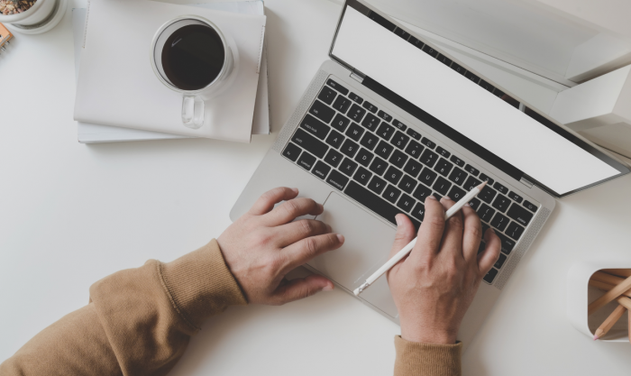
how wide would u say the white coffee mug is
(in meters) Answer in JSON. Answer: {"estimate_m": 0.086}
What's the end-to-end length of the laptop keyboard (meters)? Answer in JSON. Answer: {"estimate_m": 0.272}
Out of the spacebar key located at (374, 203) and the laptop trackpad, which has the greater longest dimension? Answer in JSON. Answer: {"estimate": "laptop trackpad"}
